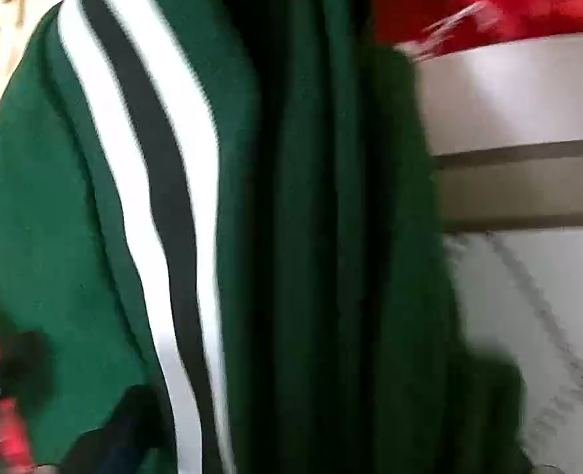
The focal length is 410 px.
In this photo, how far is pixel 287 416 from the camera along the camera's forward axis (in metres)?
0.071

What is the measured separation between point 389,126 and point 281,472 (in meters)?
0.071

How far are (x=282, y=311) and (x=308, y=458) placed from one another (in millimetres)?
30

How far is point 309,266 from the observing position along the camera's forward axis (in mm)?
70

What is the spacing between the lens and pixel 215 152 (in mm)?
71

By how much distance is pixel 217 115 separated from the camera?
0.070m

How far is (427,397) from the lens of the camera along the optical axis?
0.071m

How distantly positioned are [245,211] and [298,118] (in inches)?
0.74

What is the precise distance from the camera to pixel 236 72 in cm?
6.9

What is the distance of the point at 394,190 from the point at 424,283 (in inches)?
0.71

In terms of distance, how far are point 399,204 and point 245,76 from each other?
3.6 cm

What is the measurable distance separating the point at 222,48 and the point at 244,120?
0.051ft

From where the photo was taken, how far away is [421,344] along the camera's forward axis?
0.071 m

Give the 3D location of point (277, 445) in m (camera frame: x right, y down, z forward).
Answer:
(-0.003, 0.040, 0.071)

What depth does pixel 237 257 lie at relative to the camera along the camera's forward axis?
0.232 feet

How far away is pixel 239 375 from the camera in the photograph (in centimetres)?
7.1

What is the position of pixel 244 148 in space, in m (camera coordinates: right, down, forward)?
(-0.008, -0.016, 0.069)

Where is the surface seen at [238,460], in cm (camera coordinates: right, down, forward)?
(-1.1, 4.4, 7.1)
